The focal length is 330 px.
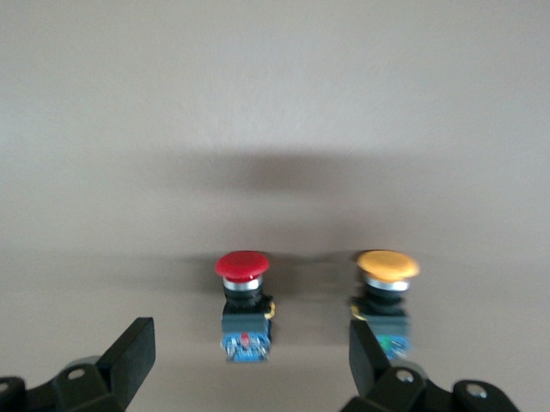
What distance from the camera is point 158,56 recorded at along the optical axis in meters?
0.239

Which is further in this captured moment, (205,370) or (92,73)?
(205,370)

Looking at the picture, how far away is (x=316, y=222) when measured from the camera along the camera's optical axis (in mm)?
259

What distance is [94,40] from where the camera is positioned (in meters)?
0.239

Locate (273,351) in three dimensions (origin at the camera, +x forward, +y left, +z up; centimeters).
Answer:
(28.1, 0.3, -12.2)

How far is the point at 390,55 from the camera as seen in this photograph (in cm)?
23.4

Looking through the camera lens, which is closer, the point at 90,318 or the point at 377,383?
the point at 377,383

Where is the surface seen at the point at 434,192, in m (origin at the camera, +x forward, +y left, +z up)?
(0.251, -0.119, 0.011)

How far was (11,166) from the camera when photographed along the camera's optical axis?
0.258m

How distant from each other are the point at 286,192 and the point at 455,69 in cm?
14.9

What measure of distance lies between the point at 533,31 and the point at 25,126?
37.5 cm

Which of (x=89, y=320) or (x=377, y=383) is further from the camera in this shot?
(x=89, y=320)

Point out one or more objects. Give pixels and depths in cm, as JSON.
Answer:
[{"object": "yellow-orange-capped button", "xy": [388, 267], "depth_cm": 23.8}, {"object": "red-capped button", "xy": [241, 265], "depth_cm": 24.4}]

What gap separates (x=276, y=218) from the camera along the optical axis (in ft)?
0.850

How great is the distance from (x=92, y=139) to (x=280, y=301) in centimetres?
19.5

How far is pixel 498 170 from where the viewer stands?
24.6cm

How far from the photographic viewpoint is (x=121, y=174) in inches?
10.10

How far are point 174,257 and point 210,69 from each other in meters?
0.147
